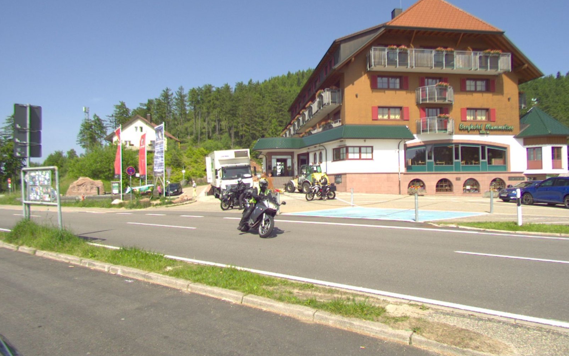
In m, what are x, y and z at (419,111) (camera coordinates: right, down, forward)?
(13.08, -6.22, 33.98)

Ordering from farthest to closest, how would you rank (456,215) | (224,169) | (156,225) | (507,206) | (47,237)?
(224,169) > (507,206) > (456,215) > (156,225) > (47,237)

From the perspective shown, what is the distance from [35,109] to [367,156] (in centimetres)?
2702

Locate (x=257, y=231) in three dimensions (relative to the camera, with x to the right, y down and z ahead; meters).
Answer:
(-0.70, 1.38, 9.50)

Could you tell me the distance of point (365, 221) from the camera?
13.3m

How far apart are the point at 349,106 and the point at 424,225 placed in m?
22.7

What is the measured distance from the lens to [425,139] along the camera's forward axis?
34088 millimetres

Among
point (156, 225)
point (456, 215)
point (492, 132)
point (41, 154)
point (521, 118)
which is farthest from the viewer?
point (521, 118)

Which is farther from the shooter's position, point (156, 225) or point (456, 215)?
point (456, 215)

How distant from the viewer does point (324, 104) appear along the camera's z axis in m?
33.9

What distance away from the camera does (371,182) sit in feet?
105

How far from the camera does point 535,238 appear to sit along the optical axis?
860 cm

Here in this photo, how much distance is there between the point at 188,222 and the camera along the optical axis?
1419 cm

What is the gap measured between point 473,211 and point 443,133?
19760 millimetres

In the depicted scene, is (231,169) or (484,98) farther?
(484,98)

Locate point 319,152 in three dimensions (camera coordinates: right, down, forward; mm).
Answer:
(3606, -2557, 36498)

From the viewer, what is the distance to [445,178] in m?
34.4

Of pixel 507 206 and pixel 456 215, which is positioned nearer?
pixel 456 215

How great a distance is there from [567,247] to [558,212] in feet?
35.7

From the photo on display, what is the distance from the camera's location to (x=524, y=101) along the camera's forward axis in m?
36.4

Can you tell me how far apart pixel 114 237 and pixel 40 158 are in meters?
2.70

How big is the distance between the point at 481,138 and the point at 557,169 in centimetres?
775

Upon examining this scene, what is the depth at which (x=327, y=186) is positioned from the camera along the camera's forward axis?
79.0 feet
